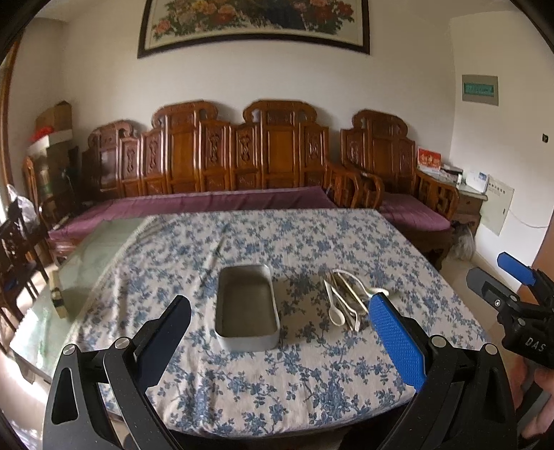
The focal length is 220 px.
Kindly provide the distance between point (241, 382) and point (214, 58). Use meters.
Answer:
Somewhere around 1.79 m.
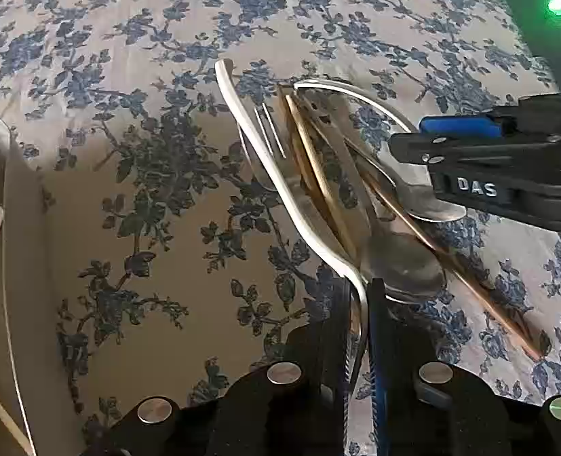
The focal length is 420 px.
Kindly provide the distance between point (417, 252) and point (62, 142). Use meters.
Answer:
Somewhere around 0.24 m.
